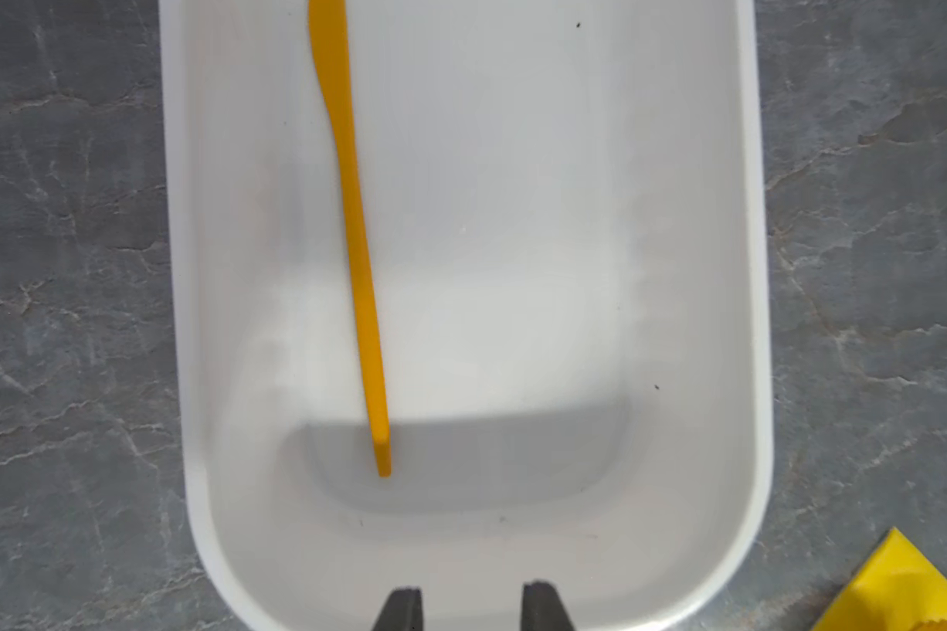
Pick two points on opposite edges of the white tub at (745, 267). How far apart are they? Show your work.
Physical span ≈ 16.4 cm
Edge pixels: (172, 271), (766, 247)
Span in pixels = √((766 - 172)² + (271 - 247)²) = 594 px
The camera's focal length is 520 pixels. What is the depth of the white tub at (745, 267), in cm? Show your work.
Depth = focal length · physical span / span in pixels = 520 · 16.4 / 594 = 14.4 cm
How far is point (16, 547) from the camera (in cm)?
19.4
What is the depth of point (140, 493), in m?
0.198
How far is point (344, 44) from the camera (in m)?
0.199
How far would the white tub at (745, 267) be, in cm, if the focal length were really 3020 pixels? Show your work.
Depth = focal length · physical span / span in pixels = 3020 · 16.4 / 594 = 83.4 cm
